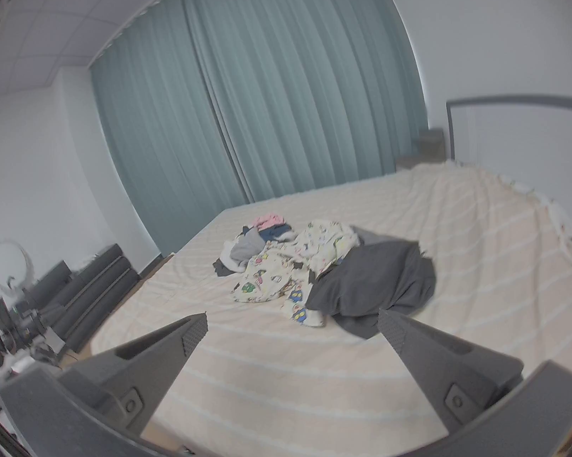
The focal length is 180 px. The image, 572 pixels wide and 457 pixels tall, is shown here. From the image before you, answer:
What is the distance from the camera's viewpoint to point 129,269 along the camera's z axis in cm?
179.2

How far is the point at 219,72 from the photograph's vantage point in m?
1.20

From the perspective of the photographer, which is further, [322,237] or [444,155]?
[444,155]

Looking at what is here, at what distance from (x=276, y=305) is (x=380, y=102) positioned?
160.5cm

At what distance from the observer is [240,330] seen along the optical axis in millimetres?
456

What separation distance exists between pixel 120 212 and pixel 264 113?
203.0 centimetres

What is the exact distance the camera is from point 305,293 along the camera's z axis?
46.3 centimetres

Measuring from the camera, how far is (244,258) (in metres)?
0.71

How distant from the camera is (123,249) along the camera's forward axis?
5.749ft

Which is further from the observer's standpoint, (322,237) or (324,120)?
(324,120)

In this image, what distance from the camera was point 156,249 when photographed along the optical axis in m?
2.23

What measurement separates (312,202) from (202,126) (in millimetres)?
1231

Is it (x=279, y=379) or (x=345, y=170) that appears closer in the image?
(x=279, y=379)

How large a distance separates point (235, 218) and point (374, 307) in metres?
1.22

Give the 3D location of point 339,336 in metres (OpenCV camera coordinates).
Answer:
(0.115, 0.237, 0.359)

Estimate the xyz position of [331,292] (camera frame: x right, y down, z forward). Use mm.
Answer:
(86, 121, 334)

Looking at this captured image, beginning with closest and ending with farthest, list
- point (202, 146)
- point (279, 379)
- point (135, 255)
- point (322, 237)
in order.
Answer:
point (279, 379), point (322, 237), point (202, 146), point (135, 255)

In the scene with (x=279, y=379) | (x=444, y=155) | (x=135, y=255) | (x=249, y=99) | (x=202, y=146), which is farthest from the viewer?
(x=135, y=255)

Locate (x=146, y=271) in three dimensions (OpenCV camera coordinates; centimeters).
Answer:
(-182.0, 57.6, 202.3)

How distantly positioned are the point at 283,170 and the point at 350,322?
4.577 feet

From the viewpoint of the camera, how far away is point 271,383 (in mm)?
307

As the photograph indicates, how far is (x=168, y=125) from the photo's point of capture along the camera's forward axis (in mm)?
1457

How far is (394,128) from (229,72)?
57.59 inches
